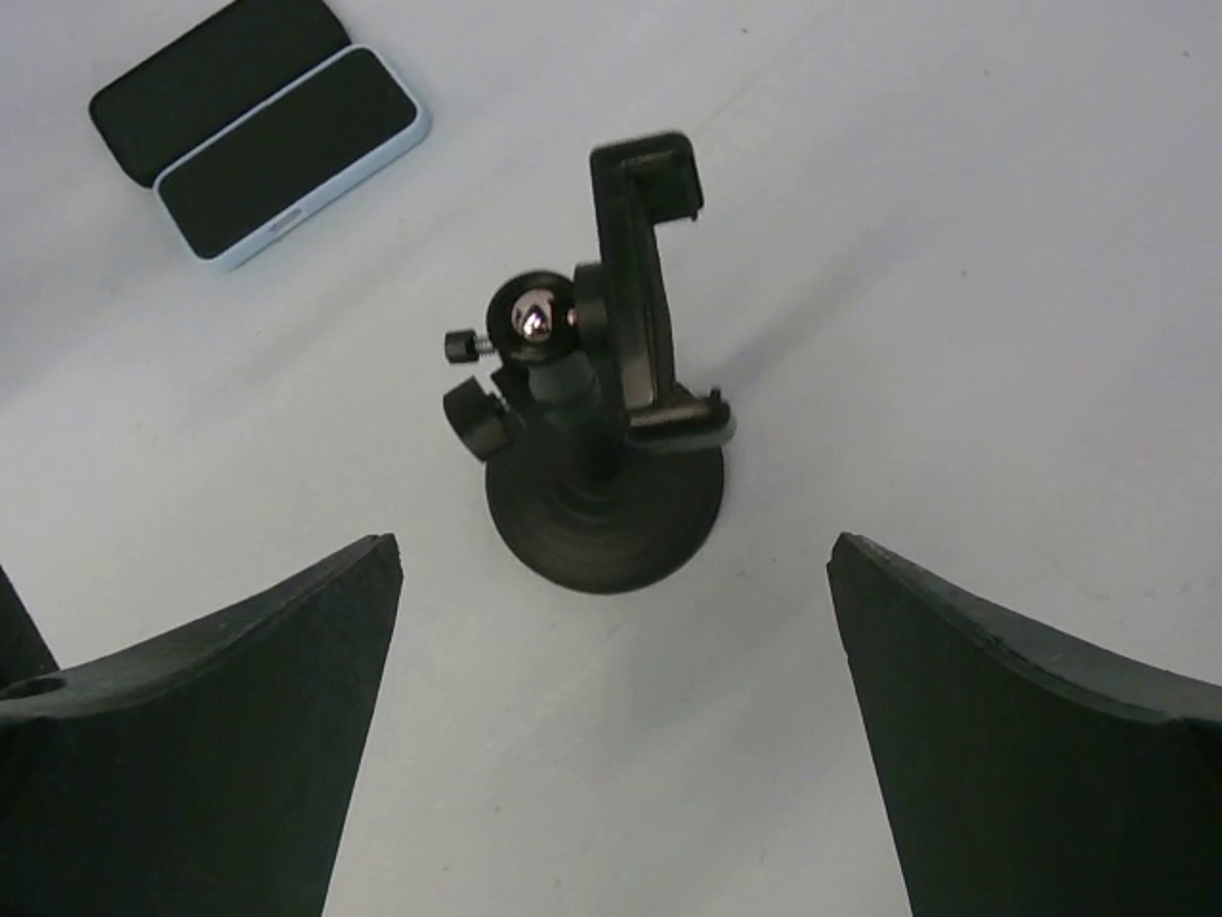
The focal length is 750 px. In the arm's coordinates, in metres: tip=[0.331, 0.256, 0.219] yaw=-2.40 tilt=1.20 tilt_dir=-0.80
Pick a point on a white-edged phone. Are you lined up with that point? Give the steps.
White-edged phone: at (340, 123)
Going straight down, the gripper lands at: (662, 632)
Gap right in the image ≈ -0.171 m
Gap up in the image ≈ 0.279 m
Image right, in the arm's axes = (cos(yaw), sin(yaw)) = (cos(-2.40), sin(-2.40)) = (-0.737, -0.675)
Image up, in the arm's axes = (-sin(yaw), cos(yaw)) = (0.675, -0.737)
Move = gap right * image right + gap up * image up = -0.171 * (-0.737, -0.675) + 0.279 * (0.675, -0.737) = (0.314, -0.090) m
Goal = tip + move = (0.331, 0.256) + (0.314, -0.090) = (0.645, 0.166) m
Length of the move = sqrt(0.314^2 + (-0.090)^2) = 0.327 m
Lined up (within 0.02 m)? 0.327 >= 0.02, so no
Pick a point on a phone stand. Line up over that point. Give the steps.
Phone stand: at (604, 478)
Going straight down, the gripper lands at: (662, 632)
Gap right in the image ≈ -0.024 m
Gap up in the image ≈ 0.067 m
Image right, in the arm's axes = (cos(yaw), sin(yaw)) = (cos(-2.40), sin(-2.40)) = (-0.737, -0.675)
Image up, in the arm's axes = (-sin(yaw), cos(yaw)) = (0.675, -0.737)
Move = gap right * image right + gap up * image up = -0.024 * (-0.737, -0.675) + 0.067 * (0.675, -0.737) = (0.063, -0.033) m
Goal = tip + move = (0.331, 0.256) + (0.063, -0.033) = (0.394, 0.223) m
Length of the move = sqrt(0.063^2 + (-0.033)^2) = 0.071 m
Already lined up (within 0.02 m)? 0.071 >= 0.02, so no
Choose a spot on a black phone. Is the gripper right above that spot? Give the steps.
Black phone: at (180, 96)
Going straight down, the gripper lands at: (662, 632)
Gap right in the image ≈ -0.272 m
Gap up in the image ≈ 0.307 m
Image right, in the arm's axes = (cos(yaw), sin(yaw)) = (cos(-2.40), sin(-2.40)) = (-0.737, -0.675)
Image up, in the arm's axes = (-sin(yaw), cos(yaw)) = (0.675, -0.737)
Move = gap right * image right + gap up * image up = -0.272 * (-0.737, -0.675) + 0.307 * (0.675, -0.737) = (0.408, -0.043) m
Goal = tip + move = (0.331, 0.256) + (0.408, -0.043) = (0.739, 0.213) m
Length of the move = sqrt(0.408^2 + (-0.043)^2) = 0.410 m
Lined up (within 0.02 m)? 0.410 >= 0.02, so no
